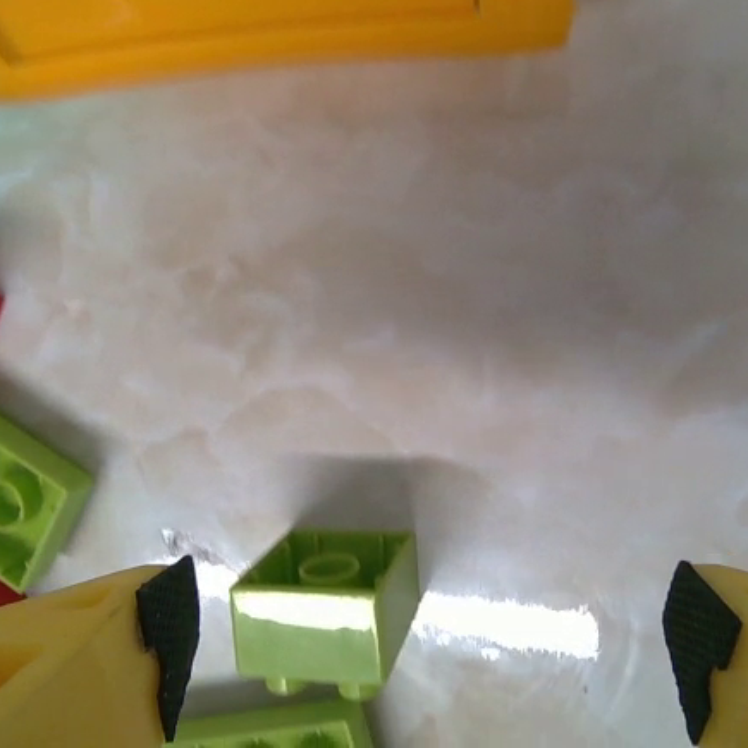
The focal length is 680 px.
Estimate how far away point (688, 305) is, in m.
0.14
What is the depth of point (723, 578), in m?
0.08
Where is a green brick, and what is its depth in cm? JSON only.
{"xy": [262, 726], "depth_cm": 16.3}
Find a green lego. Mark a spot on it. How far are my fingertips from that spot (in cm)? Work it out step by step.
Where the fingertips would meet: pixel (429, 598), depth ≈ 9.3 cm
Green lego: pixel (327, 606), depth ≈ 13.1 cm
Ahead = object depth − fingertip depth = 13.1 − 9.3 = 3.8 cm
Right of the fingertips ≈ -2.0 cm
Down from the fingertips ≈ 1.6 cm
Straight-line distance = √(ahead² + right² + down²) = √(3.8² + (-2.0)² + 1.6²) = 4.6 cm
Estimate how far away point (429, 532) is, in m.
0.16
